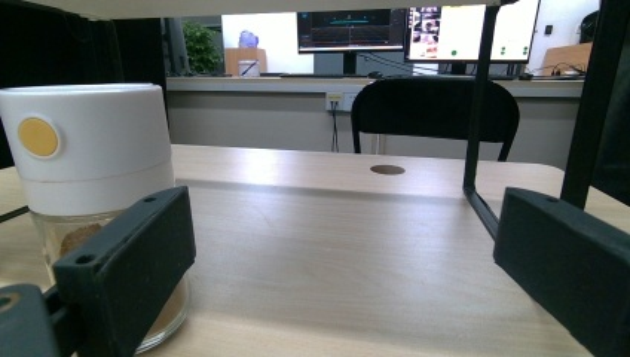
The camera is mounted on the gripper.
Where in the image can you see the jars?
(92, 162)
